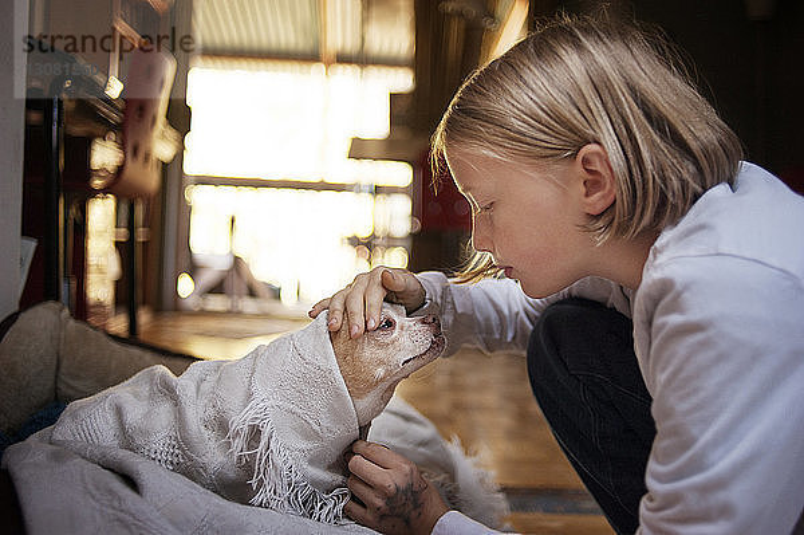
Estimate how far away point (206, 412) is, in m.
0.708
